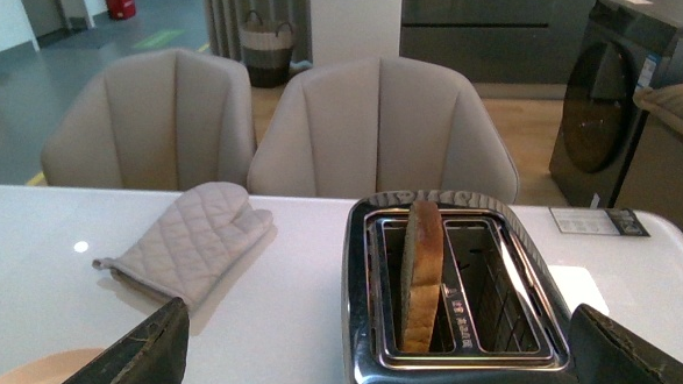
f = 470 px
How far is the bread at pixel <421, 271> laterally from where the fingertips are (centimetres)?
Right 4.4 centimeters.
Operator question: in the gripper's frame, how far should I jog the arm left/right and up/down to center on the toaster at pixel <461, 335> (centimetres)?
Right 6.9 centimeters and down 14.5 centimeters.
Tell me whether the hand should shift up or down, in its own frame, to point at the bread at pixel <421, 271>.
Down.
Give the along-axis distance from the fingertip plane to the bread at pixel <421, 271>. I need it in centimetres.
16.3 centimeters.
